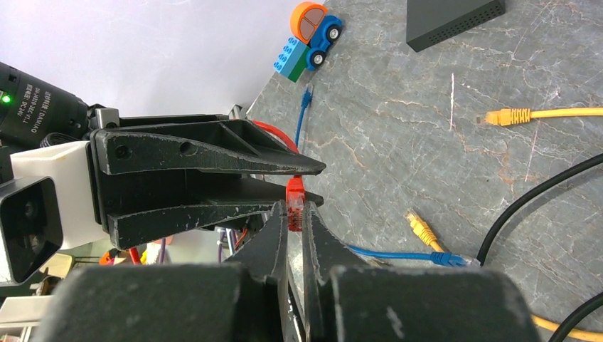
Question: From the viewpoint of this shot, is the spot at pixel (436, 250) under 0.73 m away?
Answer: yep

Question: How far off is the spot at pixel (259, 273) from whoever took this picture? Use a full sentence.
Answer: From where the picture was taken, the spot at pixel (259, 273) is about 6.8 cm away.

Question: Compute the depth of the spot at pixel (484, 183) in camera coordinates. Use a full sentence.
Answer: The spot at pixel (484, 183) sits 28.8 cm from the camera.

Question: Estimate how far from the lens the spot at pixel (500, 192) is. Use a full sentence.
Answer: The depth of the spot at pixel (500, 192) is 27.6 cm.

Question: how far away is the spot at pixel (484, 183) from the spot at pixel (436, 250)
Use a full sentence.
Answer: The distance from the spot at pixel (436, 250) to the spot at pixel (484, 183) is 7.8 cm.

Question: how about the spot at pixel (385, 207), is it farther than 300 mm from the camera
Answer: yep

